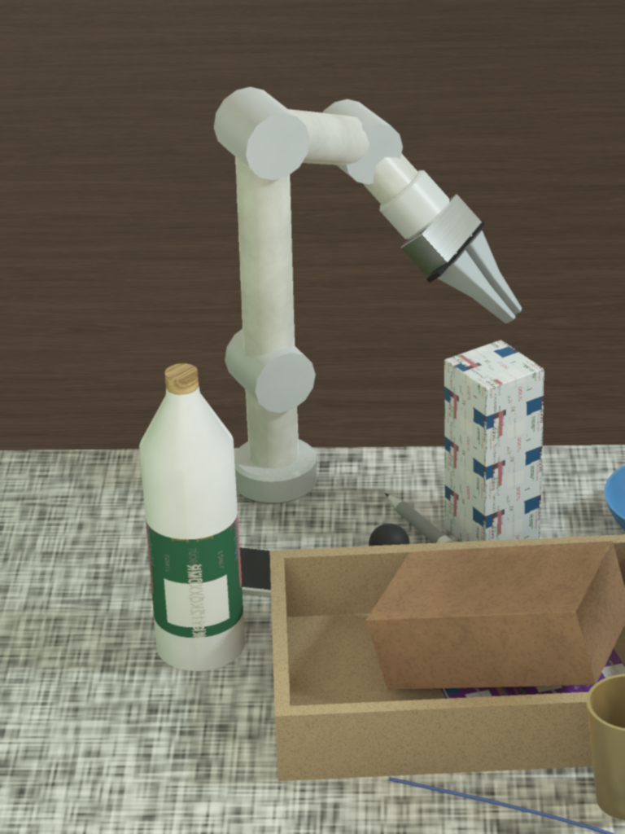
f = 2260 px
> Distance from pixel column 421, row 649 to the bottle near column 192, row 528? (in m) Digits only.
0.24
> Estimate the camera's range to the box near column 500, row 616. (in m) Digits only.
2.06
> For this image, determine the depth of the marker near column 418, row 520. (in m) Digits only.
2.39
